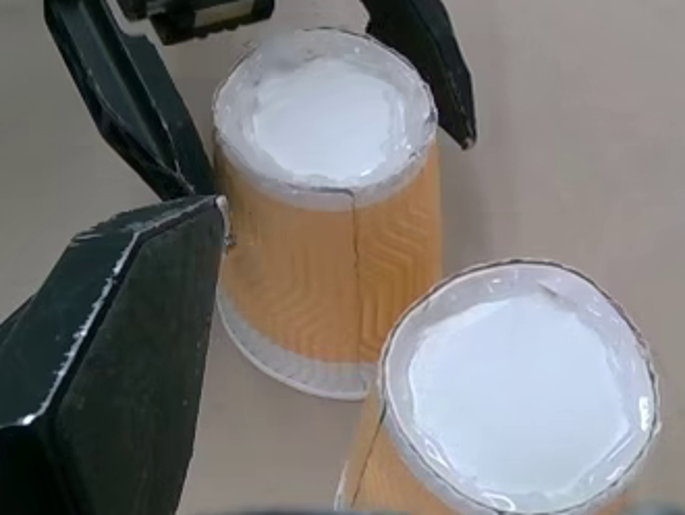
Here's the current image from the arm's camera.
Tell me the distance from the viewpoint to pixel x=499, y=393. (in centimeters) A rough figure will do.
15
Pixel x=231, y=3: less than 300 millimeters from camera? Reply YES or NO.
YES
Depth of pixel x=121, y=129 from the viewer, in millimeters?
198
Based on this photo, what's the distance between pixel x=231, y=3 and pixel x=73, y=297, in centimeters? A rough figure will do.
18
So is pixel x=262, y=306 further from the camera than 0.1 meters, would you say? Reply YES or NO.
YES
